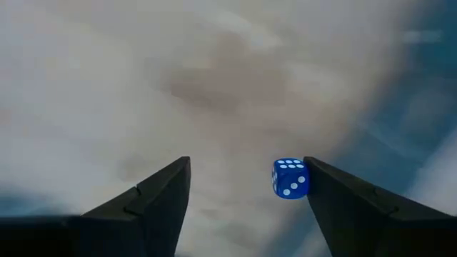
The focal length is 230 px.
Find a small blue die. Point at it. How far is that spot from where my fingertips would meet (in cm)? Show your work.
Where the fingertips would meet: pixel (250, 167), depth ≈ 10.9 cm
Small blue die: pixel (290, 178), depth ≈ 9.8 cm
Forward = object depth - fingertip depth = 9.8 - 10.9 = -1.1 cm
Right of the fingertips ≈ 1.6 cm
Down from the fingertips ≈ 0.3 cm
Distance = √(forward² + right² + down²) = √((-1.1)² + 1.6² + 0.3²) = 2.0 cm
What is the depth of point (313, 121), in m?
0.214
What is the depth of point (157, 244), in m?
0.071
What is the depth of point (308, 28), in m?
0.190
